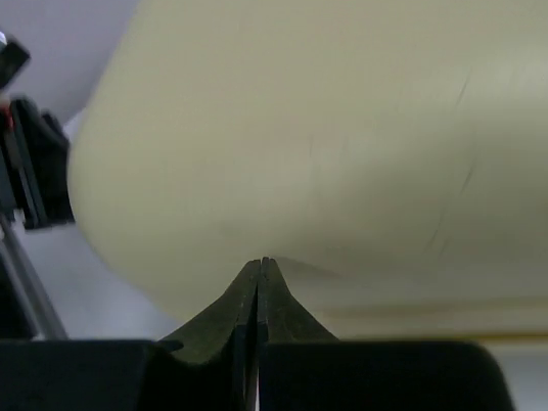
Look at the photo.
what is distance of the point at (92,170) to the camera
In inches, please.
It's about 7.3 in away.

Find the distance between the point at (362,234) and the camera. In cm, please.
That's 14.4 cm.

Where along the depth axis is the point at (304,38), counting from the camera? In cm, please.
I'd say 14.0 cm.

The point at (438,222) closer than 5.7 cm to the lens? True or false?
False

